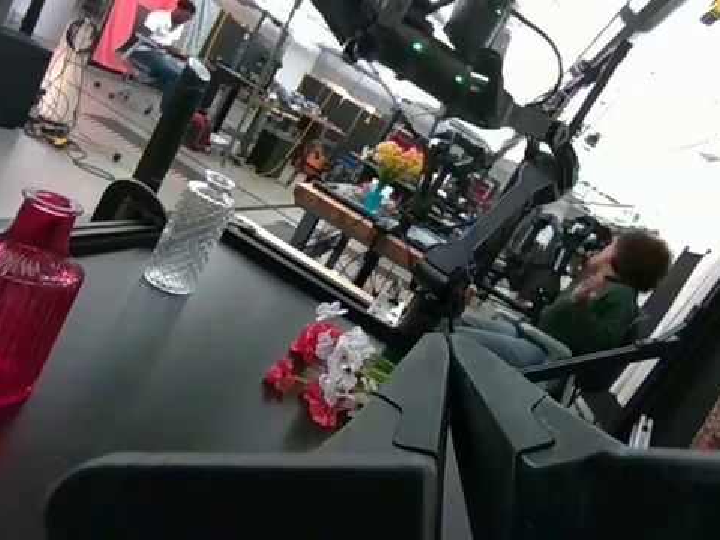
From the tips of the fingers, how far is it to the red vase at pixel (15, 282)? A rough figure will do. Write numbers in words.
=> twenty-eight centimetres
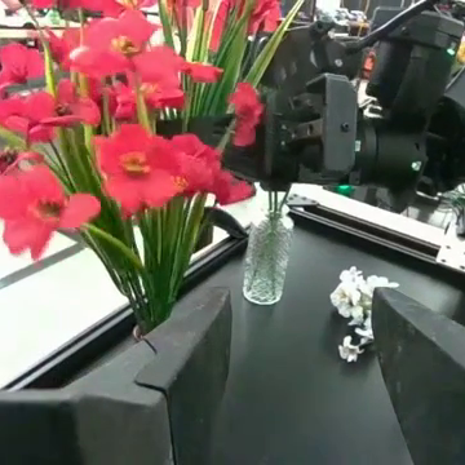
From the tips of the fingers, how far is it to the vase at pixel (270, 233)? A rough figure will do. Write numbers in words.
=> forty-one centimetres
